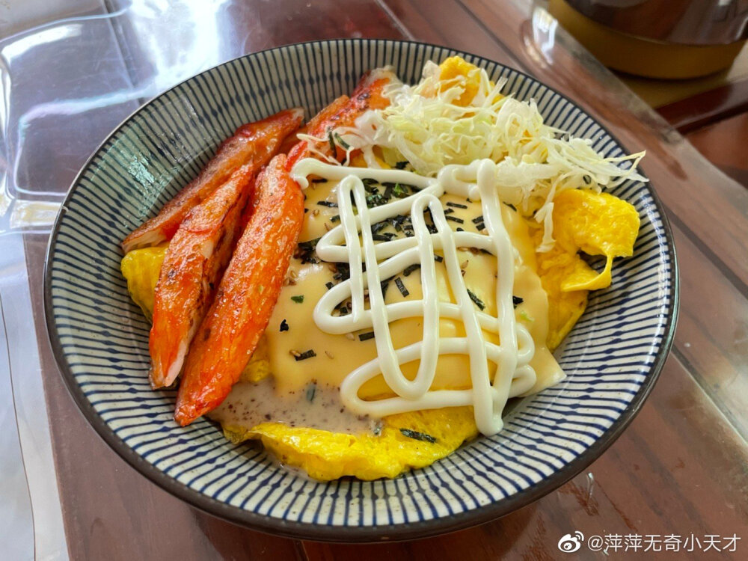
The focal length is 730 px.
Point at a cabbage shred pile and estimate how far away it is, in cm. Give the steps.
Pixel: (480, 136)
Opposite edges: (368, 111), (644, 179)
Apparent size = sqrt((644 - 368)^2 + (179 - 111)^2) = 284 px
True size: about 10.7 cm
Distance = focal length * true size / apparent size = 730 * 10.7 / 284 = 27.5 cm
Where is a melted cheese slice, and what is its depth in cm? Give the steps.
Pixel: (407, 329)
Opposite edges: (270, 325), (541, 289)
Apparent size = sqrt((541 - 270)^2 + (325 - 289)^2) = 273 px
True size: about 8.7 cm
Distance = focal length * true size / apparent size = 730 * 8.7 / 273 = 23.3 cm
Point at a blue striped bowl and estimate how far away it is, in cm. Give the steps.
Pixel: (247, 470)
Opposite edges: (54, 241), (637, 408)
Apparent size = sqrt((637 - 54)^2 + (408 - 241)^2) = 606 px
True size: about 18.5 cm
Distance = focal length * true size / apparent size = 730 * 18.5 / 606 = 22.3 cm
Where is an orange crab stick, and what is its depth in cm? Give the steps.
Pixel: (244, 294)
Opposite edges: (188, 424), (284, 157)
Apparent size = sqrt((284 - 188)^2 + (424 - 157)^2) = 284 px
True size: about 8.9 cm
Distance = focal length * true size / apparent size = 730 * 8.9 / 284 = 22.9 cm
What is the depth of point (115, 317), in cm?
23.4
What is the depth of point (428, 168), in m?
0.273
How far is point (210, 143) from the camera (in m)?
0.290
